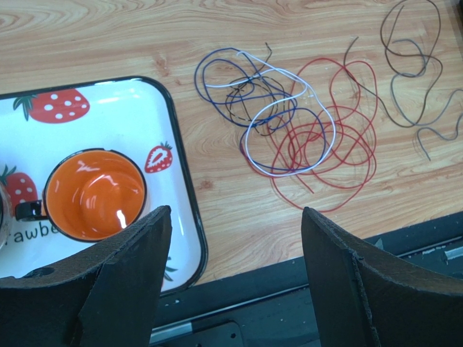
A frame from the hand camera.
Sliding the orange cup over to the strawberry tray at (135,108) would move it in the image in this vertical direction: up.
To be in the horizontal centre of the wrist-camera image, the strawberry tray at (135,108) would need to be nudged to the right.
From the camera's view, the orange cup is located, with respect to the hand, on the left.
